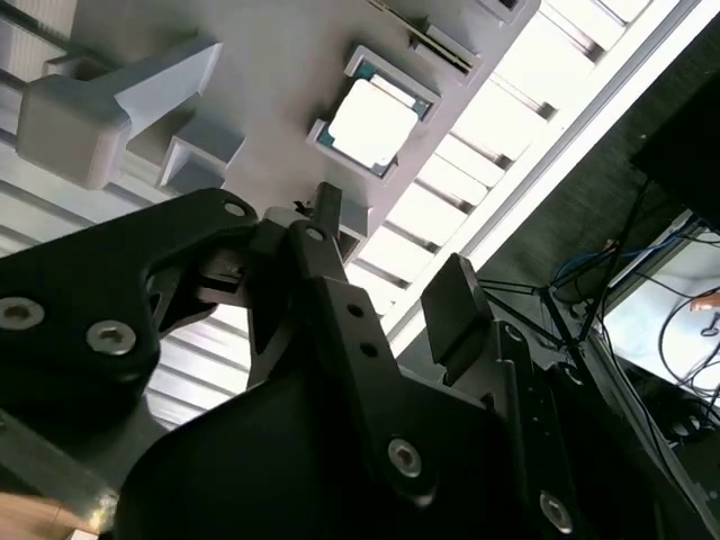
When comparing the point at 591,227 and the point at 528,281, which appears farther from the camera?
the point at 528,281

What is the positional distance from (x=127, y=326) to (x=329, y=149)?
0.224m

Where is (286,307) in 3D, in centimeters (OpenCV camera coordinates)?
(-1.6, 0.9, 10.1)

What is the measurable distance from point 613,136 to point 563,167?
996 millimetres

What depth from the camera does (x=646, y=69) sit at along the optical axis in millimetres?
262

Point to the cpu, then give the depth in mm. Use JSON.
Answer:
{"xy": [370, 123], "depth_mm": 262}

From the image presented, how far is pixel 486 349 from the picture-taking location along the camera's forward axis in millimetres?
116

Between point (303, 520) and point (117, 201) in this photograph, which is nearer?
point (303, 520)

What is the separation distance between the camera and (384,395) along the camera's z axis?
72 millimetres

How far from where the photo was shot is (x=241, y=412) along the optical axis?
0.066 metres

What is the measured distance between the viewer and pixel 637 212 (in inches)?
46.53

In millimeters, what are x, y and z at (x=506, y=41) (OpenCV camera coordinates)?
(83, -127, 248)

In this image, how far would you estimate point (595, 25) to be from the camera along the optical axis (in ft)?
0.819

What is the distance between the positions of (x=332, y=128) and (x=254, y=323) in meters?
0.184

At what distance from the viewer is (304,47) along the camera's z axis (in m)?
0.254

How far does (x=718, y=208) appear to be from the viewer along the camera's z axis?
88.0 centimetres

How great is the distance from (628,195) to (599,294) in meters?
0.321

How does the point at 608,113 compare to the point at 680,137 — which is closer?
the point at 608,113
